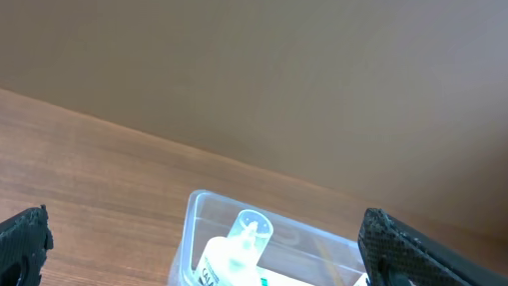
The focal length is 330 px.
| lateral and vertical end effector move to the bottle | right 1.6 cm, then down 14.9 cm |
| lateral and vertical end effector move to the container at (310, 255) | right 12.0 cm, then down 24.1 cm |
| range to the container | 37.0 cm |
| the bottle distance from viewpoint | 25.2 cm |
